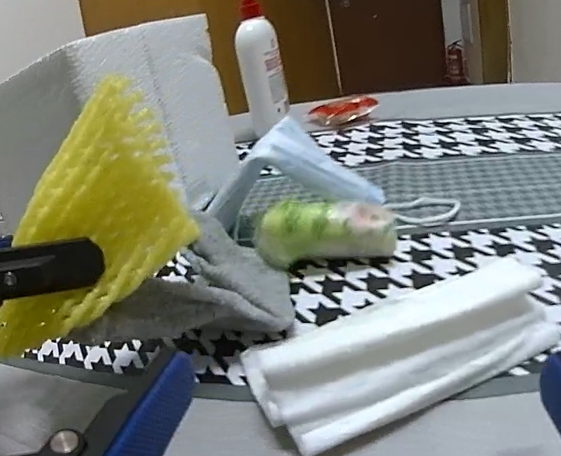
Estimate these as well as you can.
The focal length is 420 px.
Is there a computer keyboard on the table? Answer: No, there is no computer keyboard on the table.
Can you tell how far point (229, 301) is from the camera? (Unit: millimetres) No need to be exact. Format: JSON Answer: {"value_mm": 185}
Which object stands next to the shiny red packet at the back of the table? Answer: A white bottle with a red top
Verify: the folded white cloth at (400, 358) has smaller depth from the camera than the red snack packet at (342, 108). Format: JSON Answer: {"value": true}
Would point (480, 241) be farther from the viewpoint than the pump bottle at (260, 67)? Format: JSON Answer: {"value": false}
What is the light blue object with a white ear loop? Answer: It is a disposable face mask.
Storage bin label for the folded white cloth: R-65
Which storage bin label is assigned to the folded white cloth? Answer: R-65
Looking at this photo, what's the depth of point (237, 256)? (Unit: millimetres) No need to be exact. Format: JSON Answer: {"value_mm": 239}
